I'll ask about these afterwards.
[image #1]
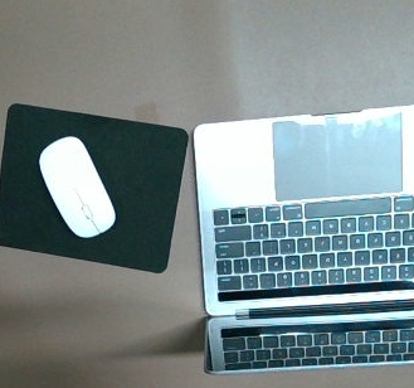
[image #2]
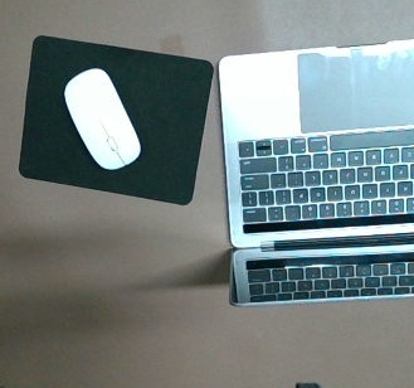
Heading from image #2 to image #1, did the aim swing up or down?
up

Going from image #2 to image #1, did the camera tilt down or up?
up

